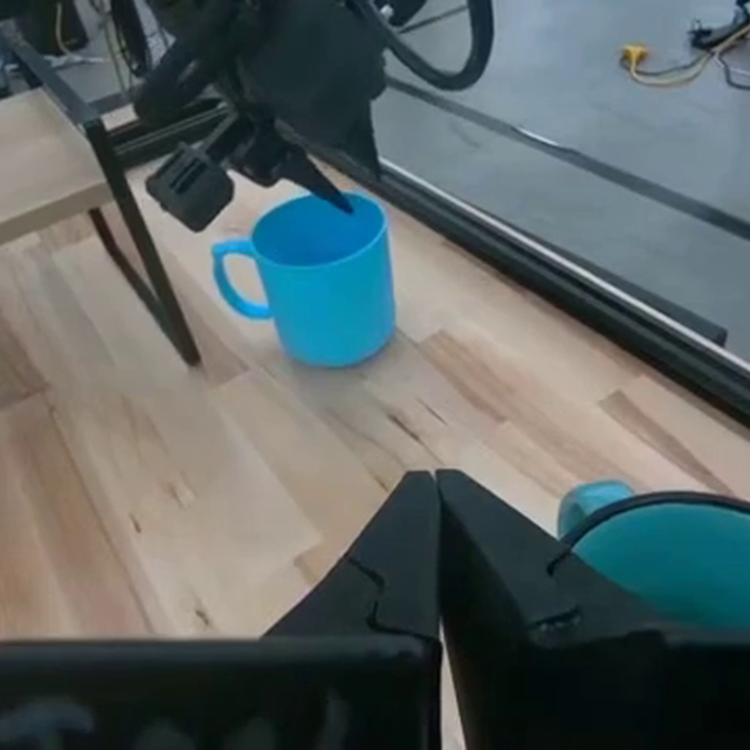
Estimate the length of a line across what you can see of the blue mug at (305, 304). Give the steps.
True size: about 10.8 cm
Edge pixels: (295, 199), (312, 363)
Apparent size = sqrt((312 - 295)^2 + (363 - 199)^2) = 165 px
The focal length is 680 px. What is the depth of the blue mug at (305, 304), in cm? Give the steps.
Depth = focal length * true size / apparent size = 680 * 10.8 / 165 = 44.5 cm
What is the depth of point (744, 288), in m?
1.715
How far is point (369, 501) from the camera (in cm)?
37.7
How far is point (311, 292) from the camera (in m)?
0.401
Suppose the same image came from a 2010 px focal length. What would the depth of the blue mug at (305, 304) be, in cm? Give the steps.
Depth = focal length * true size / apparent size = 2010 * 10.8 / 165 = 131.6 cm
